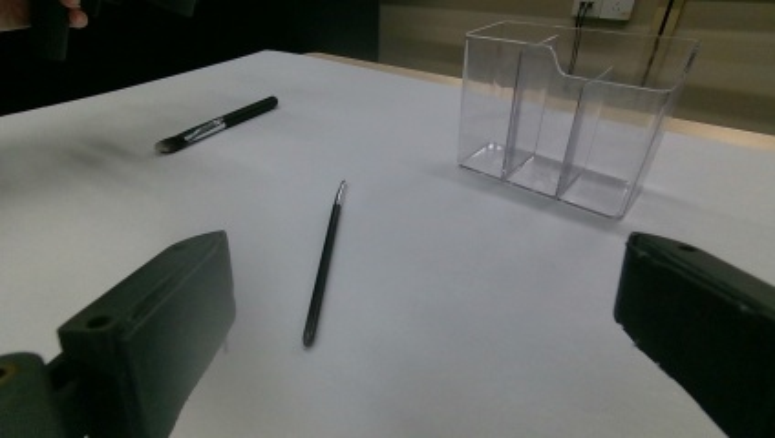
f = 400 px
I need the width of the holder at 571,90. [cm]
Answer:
12.7 cm.
